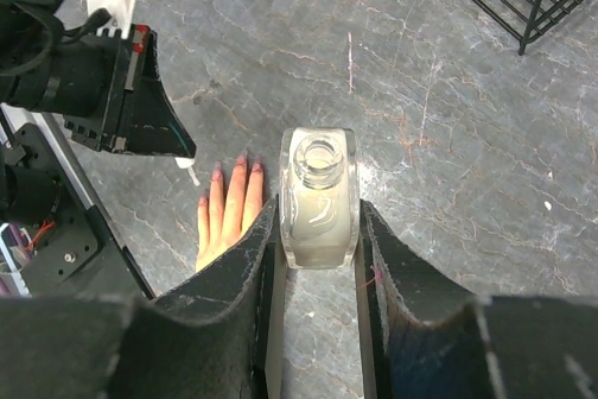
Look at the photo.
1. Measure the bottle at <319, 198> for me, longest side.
about 0.04 meters
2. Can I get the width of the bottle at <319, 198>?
about 0.02 meters
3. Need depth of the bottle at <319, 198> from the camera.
about 0.12 meters
